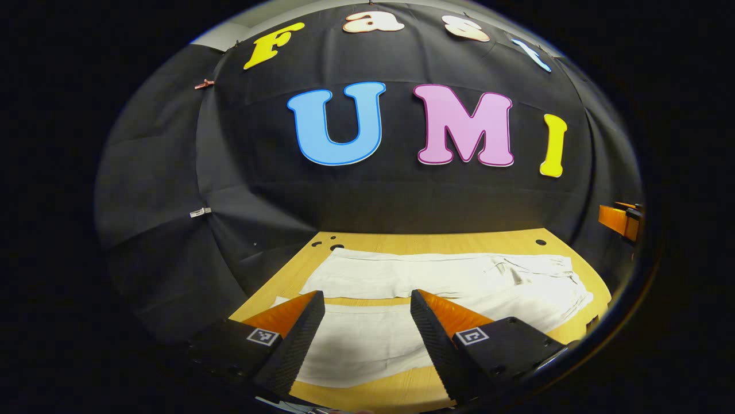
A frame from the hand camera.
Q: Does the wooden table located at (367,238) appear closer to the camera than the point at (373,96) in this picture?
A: No.
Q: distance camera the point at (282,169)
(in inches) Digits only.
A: 25.1
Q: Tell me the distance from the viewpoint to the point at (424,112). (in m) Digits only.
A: 0.472
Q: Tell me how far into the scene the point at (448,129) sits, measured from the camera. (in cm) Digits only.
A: 47.9
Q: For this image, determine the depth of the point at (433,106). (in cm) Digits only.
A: 45.3
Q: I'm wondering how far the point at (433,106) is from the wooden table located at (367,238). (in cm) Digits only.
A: 61.2
